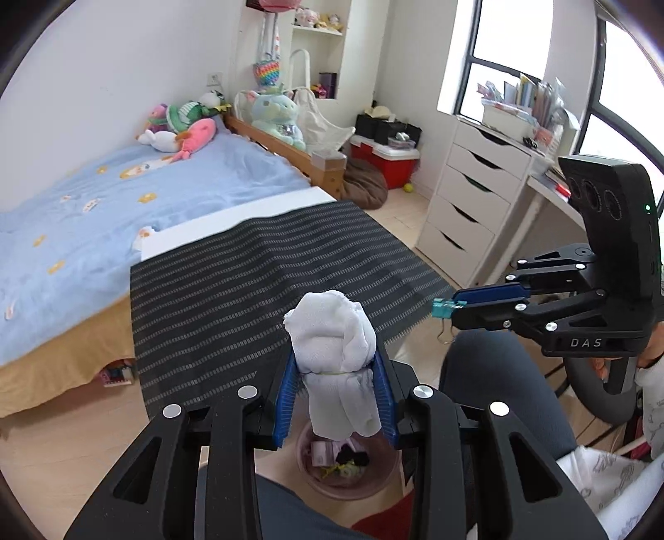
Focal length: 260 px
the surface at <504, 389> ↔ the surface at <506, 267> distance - 897 mm.
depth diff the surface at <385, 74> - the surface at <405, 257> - 1032 mm.
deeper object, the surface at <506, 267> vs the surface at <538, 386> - The surface at <506, 267>.
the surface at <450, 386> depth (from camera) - 306 mm.
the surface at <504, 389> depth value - 237 mm.
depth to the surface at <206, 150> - 917 mm.
